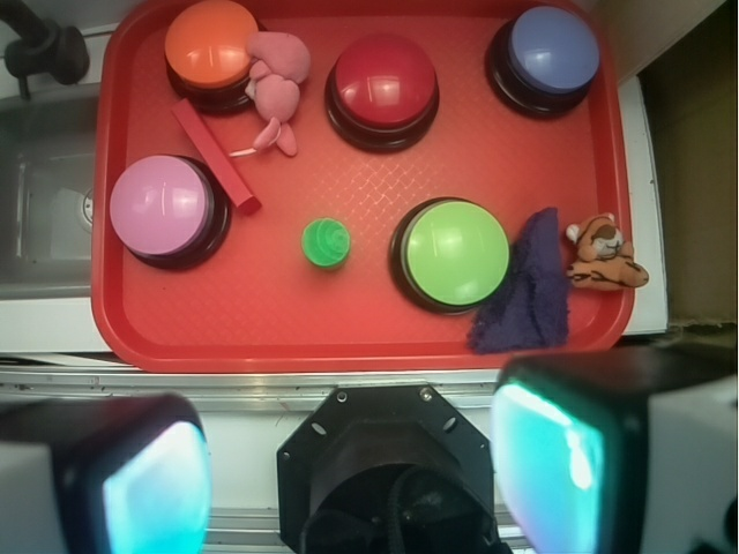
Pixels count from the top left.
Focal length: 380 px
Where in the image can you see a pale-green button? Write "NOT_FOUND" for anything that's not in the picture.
(456,254)
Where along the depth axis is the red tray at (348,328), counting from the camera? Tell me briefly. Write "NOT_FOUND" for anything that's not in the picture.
Along the camera's viewing axis, the red tray at (348,328) is 29 cm out.
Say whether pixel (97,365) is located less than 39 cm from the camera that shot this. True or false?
True
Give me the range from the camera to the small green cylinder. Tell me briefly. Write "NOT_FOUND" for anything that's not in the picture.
The estimated depth of the small green cylinder from the camera is 24 cm.
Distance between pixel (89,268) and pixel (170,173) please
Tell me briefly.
Between pixel (89,268) and pixel (170,173), the distance is 12 cm.
